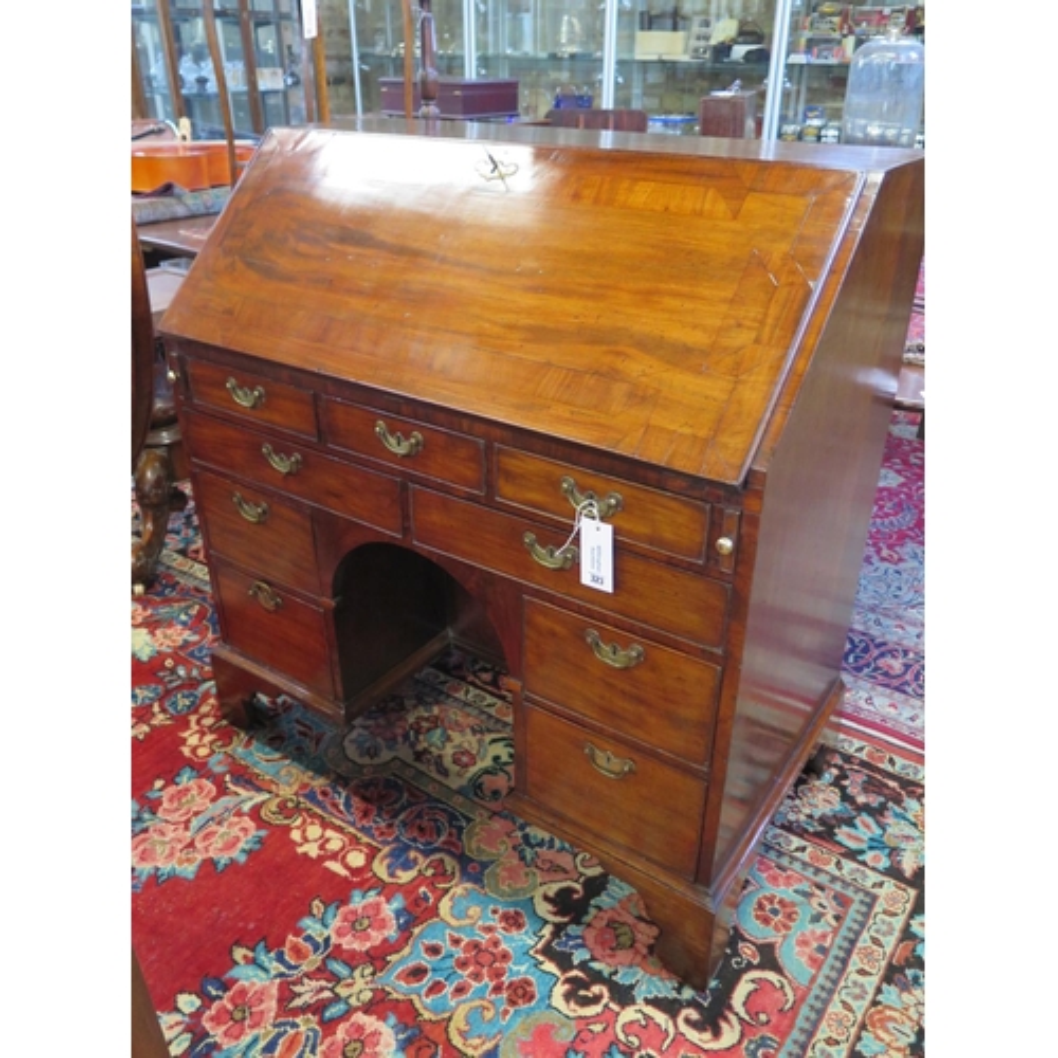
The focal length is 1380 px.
Is the small drawer seen at (527, 538) or the white paper price tag seen at (597, 555) the larger object?
[a] the white paper price tag [b] the small drawer
=> [b]
is the white paper price tag seen at (597, 555) thinner than 0.062 metres across
[a] No [b] Yes
=> [b]
